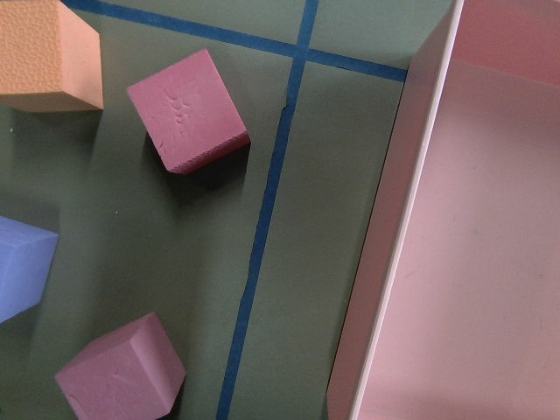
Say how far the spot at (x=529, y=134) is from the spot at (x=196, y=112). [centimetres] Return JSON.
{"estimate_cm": 26.8}
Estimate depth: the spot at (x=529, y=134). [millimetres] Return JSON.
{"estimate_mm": 332}
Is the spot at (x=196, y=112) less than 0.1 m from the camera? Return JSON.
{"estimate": false}
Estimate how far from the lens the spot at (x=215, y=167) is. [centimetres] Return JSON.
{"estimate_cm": 33.0}
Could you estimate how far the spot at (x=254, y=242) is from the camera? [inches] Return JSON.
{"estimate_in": 13.2}
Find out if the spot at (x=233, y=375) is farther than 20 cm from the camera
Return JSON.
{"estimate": true}
